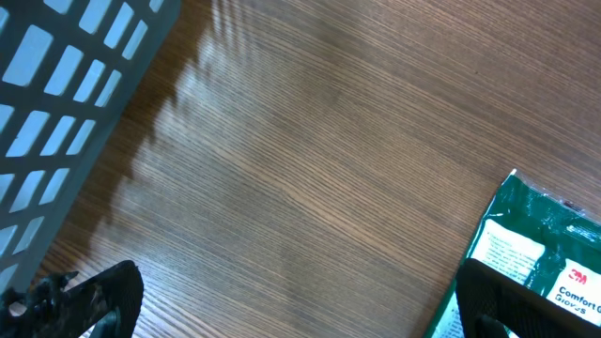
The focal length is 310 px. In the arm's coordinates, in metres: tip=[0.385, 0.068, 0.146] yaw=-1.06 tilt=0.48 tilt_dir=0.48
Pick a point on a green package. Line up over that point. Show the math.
Green package: pixel (537, 238)
Spot straight below the gripper: (296, 214)
Gap right in the image ~ 0.203 m
Gap up in the image ~ -0.019 m
Image right, in the arm's axes = (cos(yaw), sin(yaw)) = (cos(-1.06), sin(-1.06)) = (0.489, -0.872)
Image up, in the arm's axes = (-sin(yaw), cos(yaw)) = (0.872, 0.489)
Move = gap right * image right + gap up * image up = 0.203 * (0.489, -0.872) + (-0.019) * (0.872, 0.489) = (0.083, -0.186) m
Target = tip + move = (0.385, 0.068) + (0.083, -0.186) = (0.468, -0.118) m
Distance to move = sqrt(0.083**2 + (-0.186)**2) = 0.204 m
Lined up before moving (within 0.02 m)? 0.204 >= 0.02, so no
